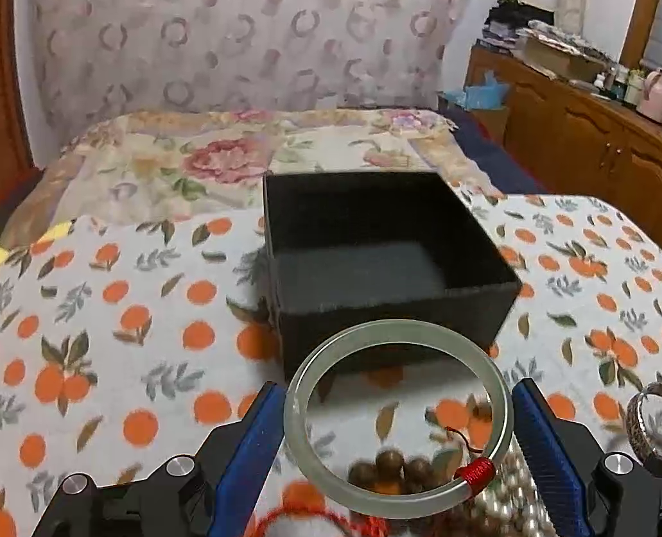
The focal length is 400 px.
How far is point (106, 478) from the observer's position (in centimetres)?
15.4

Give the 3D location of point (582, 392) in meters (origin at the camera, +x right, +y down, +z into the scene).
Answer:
(0.155, 0.078, 0.201)

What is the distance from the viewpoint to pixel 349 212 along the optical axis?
28.5 cm

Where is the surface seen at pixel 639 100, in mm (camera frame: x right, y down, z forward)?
(1317, -784, 1236)

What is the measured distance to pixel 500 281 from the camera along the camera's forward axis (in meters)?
0.208

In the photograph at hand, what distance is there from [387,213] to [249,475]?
234mm

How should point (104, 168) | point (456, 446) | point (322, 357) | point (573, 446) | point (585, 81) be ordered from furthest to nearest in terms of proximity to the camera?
point (585, 81), point (104, 168), point (456, 446), point (322, 357), point (573, 446)

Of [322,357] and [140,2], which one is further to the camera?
[140,2]

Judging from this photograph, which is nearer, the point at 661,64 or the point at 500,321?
the point at 500,321

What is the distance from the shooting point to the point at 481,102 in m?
1.705

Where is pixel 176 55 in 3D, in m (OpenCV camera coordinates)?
(-0.797, -1.032, 1.636)

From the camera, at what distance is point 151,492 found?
6.7 centimetres

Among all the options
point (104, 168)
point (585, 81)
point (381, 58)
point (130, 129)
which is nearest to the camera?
point (104, 168)

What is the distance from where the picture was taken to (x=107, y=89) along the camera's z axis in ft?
5.324

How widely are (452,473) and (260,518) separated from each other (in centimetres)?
9.4

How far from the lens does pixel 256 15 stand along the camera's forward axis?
1.614 m

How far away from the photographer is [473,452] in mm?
176

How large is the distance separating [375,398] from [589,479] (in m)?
0.146

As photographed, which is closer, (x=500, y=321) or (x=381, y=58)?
(x=500, y=321)

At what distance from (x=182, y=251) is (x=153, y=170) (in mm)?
801

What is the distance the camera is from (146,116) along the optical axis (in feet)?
3.831

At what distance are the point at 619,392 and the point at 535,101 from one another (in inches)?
69.97

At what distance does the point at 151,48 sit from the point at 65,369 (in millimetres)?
1923
